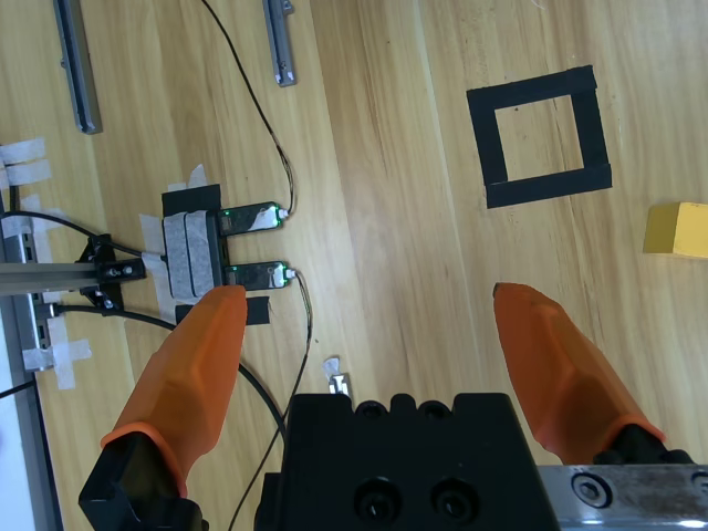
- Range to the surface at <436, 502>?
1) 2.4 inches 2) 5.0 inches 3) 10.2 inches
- 1)
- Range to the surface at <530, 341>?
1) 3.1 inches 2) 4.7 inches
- 2)
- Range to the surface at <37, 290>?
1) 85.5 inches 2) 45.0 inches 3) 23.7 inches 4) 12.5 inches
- 4)
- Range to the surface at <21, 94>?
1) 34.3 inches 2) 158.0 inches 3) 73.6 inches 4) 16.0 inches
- 4)
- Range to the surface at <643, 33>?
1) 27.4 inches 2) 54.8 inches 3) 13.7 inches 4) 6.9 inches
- 3)
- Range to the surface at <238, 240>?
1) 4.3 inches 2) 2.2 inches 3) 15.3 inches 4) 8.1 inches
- 3)
